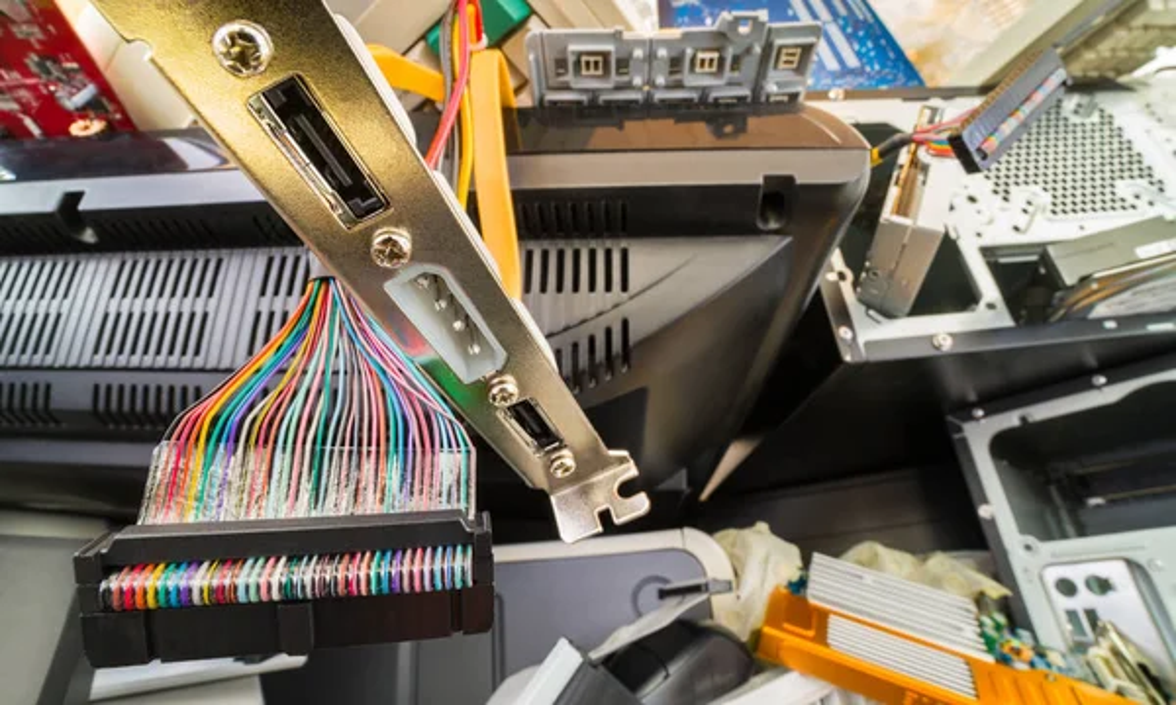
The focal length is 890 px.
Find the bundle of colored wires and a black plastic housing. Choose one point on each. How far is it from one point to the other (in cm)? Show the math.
Bundle of colored wires: pixel (316, 431), depth ≈ 13.4 cm
Black plastic housing: pixel (283, 613), depth ≈ 12.0 cm
Offset in the image plane ≈ 2.3 cm
Depth offset = 13.4 - 12.0 = 1.4 cm
Total distance = sqrt(offset in the image plane^2 + depth offset^2) = sqrt(2.3^2 + 1.4^2) = 2.7 cm
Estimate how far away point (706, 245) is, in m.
0.159
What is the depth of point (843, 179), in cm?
15.0
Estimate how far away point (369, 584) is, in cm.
11.9
